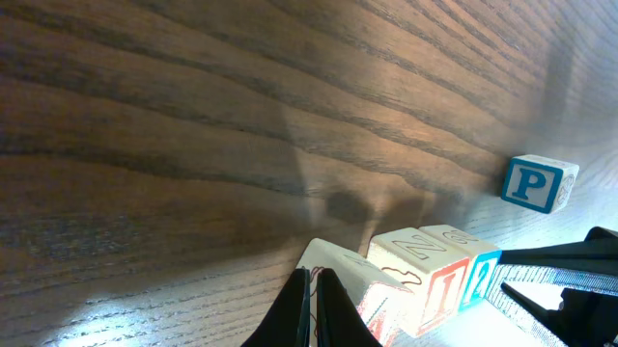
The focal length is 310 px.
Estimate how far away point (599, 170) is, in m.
0.369
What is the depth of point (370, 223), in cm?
13.2
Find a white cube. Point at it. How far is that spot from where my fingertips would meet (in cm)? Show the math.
Where the fingertips would meet: at (308, 284), depth ≈ 9.5 cm
White cube: at (539, 181), depth ≈ 19.0 cm
Forward = object depth - fingertip depth = 19.0 - 9.5 = 9.5 cm
Right of the fingertips ≈ 14.0 cm
Down from the fingertips ≈ -2.9 cm
Total distance = √(forward² + right² + down²) = √(9.5² + 14.0² + (-2.9)²) = 17.2 cm
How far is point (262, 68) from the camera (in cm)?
8.4
